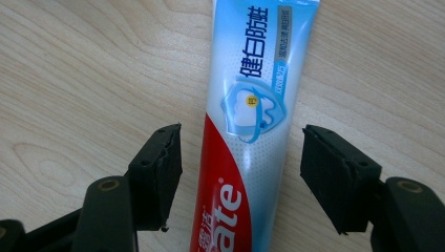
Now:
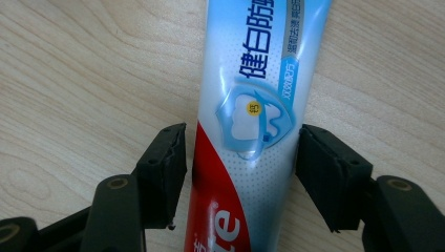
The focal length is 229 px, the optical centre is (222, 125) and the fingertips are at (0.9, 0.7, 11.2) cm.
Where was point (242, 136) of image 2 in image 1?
[243, 123]
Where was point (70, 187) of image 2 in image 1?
[92, 175]
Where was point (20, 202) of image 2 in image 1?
[48, 189]
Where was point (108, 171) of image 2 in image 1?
[126, 160]
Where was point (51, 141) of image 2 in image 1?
[78, 134]
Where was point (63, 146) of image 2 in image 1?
[88, 139]
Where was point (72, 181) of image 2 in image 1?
[94, 169]
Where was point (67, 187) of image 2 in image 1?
[90, 175]
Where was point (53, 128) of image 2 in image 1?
[79, 123]
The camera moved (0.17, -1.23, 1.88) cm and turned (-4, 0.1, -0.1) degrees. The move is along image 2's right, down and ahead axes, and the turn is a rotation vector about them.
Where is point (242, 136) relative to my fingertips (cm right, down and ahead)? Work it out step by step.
Same point in image 1: (243, 123)
Lens distortion: small
Corrected for the turn = (243, 123) rotated by (4, -0.1, 0.1) degrees = (243, 107)
Parallax in y = 107 - 136 = -29 px
Pixels from centre = 107 - 125 = -18 px
Depth = (focal length * move down - pixels from centre * move ahead) / parallax = (229 * (-1.23) - (-18) * 1.88) / (-29) = (-281.67 - (-33.84)) / (-29) = -247.83 / (-29) = 8.5 cm
Right of the camera = (x - centre x) * depth / focal length = (242 - 222) * 8.5 / 229 = 0.7 cm
Down from the camera = (y - centre y) * depth / focal length = (136 - 125) * 8.5 / 229 = 0.4 cm
Offset = (right, down, depth) - fingertips = (0.7, 0.4, 8.5) - (0.9, 0.7, 11.2) = (-0.2, -0.3, -2.7) cm
If I closed now, would that point be between the fingertips? maybe
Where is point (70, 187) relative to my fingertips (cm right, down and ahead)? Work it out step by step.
Same point in image 1: (92, 175)
Lens distortion: small
Corrected for the turn = (92, 175) rotated by (4, -0.1, 0.1) degrees = (93, 158)
Parallax in y = 158 - 187 = -29 px
Pixels from centre = 158 - 125 = 33 px
Depth = (focal length * move down - pixels from centre * move ahead) / parallax = (229 * (-1.23) - 33 * 1.88) / (-29) = (-281.67 - 62.04) / (-29) = -343.71 / (-29) = 11.9 cm
Right of the camera = (x - centre x) * depth / focal length = (70 - 222) * 11.9 / 229 = -7.9 cm
Down from the camera = (y - centre y) * depth / focal length = (187 - 125) * 11.9 / 229 = 3.2 cm
Offset = (right, down, depth) - fingertips = (-7.9, 3.2, 11.9) - (0.9, 0.7, 11.2) = (-8.8, 2.5, 0.7) cm
If I closed now, would that point be between the fingertips? no
